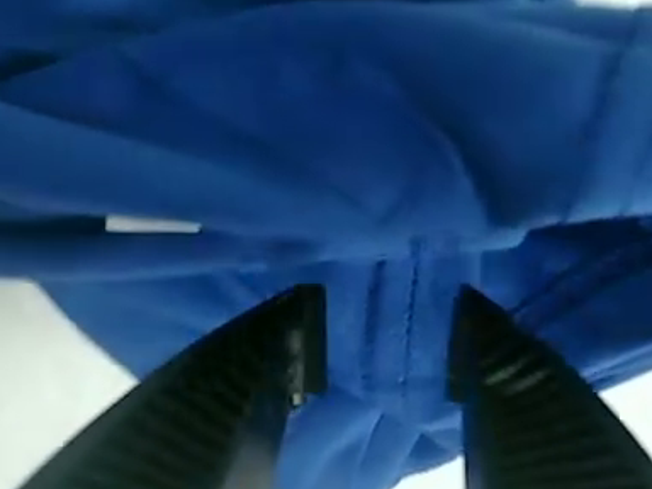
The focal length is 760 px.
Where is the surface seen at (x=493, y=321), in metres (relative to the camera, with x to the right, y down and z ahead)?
(0.027, 0.012, 0.122)

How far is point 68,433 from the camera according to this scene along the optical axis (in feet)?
0.607

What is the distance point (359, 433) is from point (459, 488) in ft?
0.131

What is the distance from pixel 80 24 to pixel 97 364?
0.257 feet

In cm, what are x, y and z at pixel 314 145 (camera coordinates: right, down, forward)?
(-0.2, -1.8, 14.2)

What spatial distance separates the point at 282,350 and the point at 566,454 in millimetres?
45

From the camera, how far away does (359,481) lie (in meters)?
0.173

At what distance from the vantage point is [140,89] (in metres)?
0.139

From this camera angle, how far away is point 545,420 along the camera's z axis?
3.81 inches

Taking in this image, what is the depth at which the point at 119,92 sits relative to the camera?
139 millimetres

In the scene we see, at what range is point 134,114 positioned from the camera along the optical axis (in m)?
0.141

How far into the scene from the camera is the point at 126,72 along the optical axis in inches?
5.44

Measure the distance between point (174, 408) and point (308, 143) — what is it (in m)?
0.059

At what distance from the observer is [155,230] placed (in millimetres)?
151

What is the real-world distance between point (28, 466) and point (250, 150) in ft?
0.328

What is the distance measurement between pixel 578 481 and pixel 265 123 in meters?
0.083

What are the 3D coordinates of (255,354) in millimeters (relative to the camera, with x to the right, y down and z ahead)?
(-10, 16, 114)

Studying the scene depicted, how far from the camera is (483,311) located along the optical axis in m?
0.125
